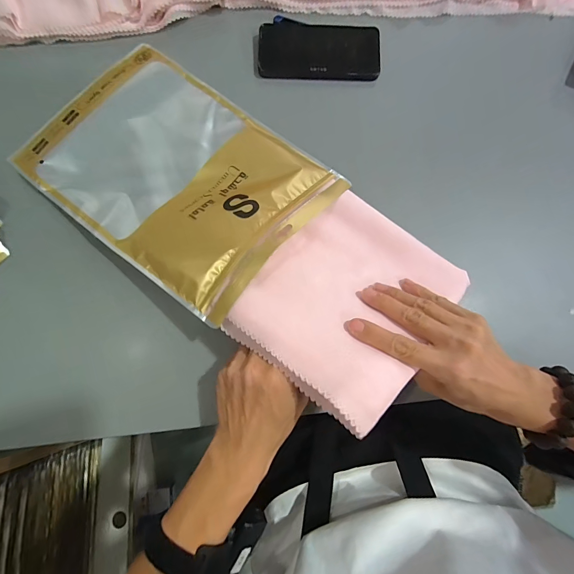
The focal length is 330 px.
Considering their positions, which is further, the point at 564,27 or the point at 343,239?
the point at 564,27

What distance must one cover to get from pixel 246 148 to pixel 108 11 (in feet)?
0.918

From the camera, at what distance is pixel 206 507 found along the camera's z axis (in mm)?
277

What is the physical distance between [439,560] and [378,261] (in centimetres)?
28.1

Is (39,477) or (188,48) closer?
(188,48)

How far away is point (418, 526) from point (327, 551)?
3.75 inches

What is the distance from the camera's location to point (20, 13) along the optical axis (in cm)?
43.3

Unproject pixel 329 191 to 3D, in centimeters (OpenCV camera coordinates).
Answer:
(5.1, -11.3, 38.6)

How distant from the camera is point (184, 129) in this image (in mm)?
421

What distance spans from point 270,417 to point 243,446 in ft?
0.116

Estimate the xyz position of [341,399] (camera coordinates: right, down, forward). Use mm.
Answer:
(44, 91, 265)

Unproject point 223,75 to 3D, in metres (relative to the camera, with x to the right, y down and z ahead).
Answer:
(-0.088, -0.293, 0.451)

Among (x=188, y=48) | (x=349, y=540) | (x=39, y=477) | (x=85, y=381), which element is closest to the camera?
(x=349, y=540)

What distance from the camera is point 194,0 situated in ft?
1.461

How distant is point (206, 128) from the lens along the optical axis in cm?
41.9

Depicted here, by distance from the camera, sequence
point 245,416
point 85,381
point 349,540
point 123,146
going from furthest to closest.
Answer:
1. point 123,146
2. point 85,381
3. point 349,540
4. point 245,416

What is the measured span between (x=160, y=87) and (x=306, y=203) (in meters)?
0.265

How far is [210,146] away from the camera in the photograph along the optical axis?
0.412 meters

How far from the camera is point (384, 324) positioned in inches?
12.02

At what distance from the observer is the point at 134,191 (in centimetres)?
39.9

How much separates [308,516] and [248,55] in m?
0.602

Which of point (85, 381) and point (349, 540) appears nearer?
point (349, 540)

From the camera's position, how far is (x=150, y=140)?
420 mm
